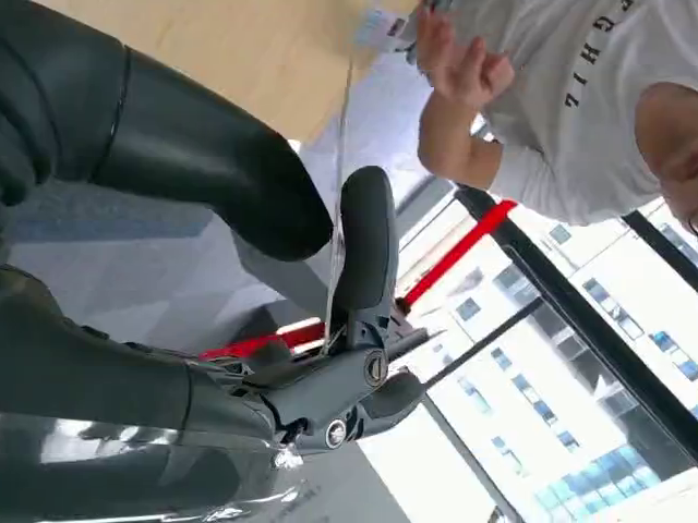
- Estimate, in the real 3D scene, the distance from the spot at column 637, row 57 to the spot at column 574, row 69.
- 3.1 inches
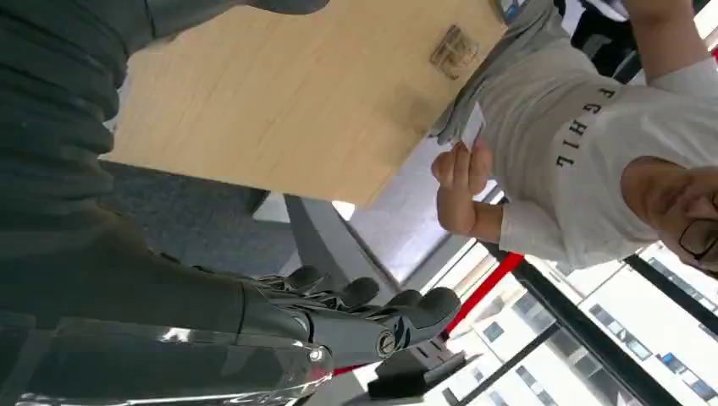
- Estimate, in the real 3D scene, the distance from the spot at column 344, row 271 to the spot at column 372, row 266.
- 11.2 inches
